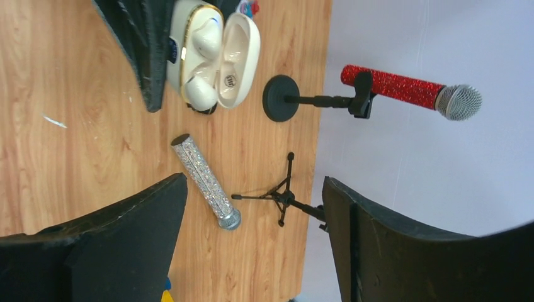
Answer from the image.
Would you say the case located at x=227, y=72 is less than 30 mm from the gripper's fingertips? No
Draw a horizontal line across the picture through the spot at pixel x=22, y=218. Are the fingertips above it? Yes
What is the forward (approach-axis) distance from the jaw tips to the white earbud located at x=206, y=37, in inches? About 1.7 in
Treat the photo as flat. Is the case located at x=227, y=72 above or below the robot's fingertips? Above
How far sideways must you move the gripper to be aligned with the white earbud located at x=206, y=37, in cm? Left: 2.2 cm
